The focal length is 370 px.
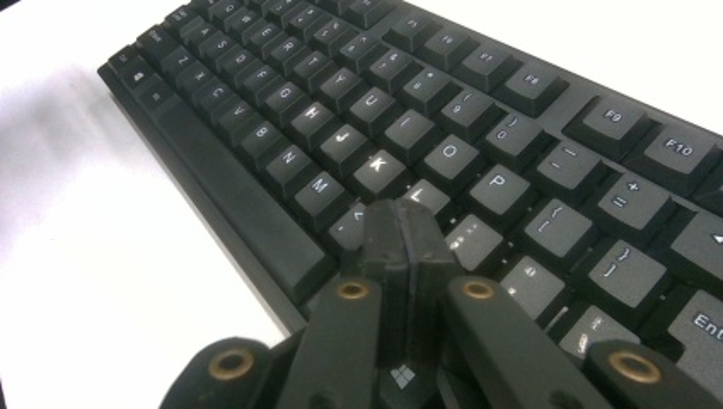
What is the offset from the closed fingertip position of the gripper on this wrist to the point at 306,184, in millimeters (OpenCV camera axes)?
(-28, -13, 20)

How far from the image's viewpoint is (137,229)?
0.527 ft

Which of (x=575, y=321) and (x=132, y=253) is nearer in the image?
(x=575, y=321)

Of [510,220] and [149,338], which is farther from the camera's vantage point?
[149,338]

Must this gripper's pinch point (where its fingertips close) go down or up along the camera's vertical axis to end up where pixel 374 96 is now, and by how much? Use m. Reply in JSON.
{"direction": "up", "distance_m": 0.047}

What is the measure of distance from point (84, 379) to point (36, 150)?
0.142 m

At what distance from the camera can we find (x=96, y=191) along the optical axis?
6.98 inches

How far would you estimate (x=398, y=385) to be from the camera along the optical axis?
0.254ft

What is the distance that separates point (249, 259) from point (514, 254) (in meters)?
0.083

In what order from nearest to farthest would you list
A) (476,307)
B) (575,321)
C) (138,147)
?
(476,307), (575,321), (138,147)

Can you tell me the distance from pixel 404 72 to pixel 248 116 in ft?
0.215

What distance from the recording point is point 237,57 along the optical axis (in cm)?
17.2

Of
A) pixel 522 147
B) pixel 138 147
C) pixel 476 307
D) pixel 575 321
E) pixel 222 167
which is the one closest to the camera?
pixel 476 307

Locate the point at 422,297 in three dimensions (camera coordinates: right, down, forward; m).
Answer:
(0.012, 0.019, 0.074)

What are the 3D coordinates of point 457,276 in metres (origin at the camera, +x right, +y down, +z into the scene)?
(0.019, 0.014, 0.072)

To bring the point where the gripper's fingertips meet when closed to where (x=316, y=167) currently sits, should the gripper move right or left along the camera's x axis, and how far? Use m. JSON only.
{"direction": "left", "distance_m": 0.025}

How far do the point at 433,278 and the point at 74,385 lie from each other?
139mm

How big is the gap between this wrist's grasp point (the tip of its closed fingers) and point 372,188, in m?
0.015

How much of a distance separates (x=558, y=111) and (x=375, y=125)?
0.201 feet

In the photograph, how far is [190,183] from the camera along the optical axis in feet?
0.486

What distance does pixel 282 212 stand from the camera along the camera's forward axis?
0.126 meters

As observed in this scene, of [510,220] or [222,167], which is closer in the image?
[510,220]

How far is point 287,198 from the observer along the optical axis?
13.1cm

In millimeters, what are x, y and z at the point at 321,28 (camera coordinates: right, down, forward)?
(-18, -82, 171)

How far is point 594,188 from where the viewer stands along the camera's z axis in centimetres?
10.7

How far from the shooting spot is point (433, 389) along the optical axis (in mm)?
76
